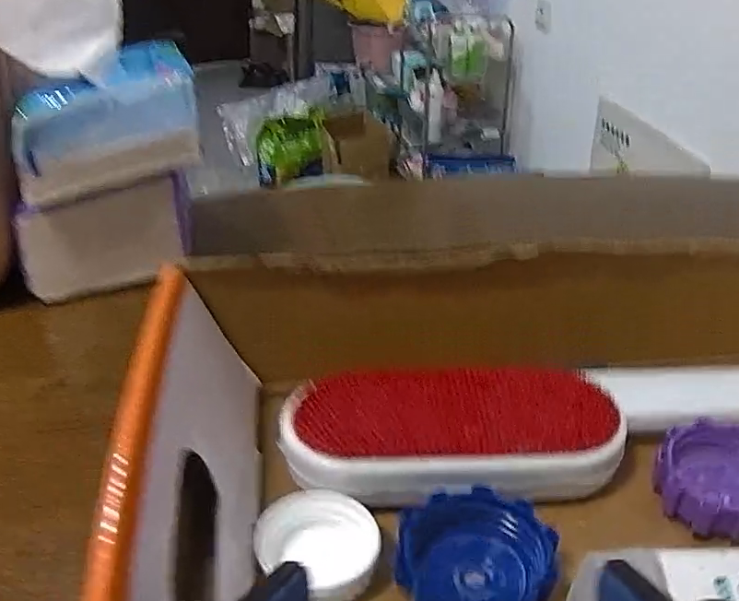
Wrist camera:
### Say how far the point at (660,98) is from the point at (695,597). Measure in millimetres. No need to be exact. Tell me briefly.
approx 1243 millimetres

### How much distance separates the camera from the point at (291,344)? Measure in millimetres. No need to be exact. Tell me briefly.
I'd estimate 285 millimetres.

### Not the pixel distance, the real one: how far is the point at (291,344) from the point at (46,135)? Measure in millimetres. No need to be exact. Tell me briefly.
The distance is about 181 millimetres.

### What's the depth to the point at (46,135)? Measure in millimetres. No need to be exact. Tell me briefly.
328 millimetres.

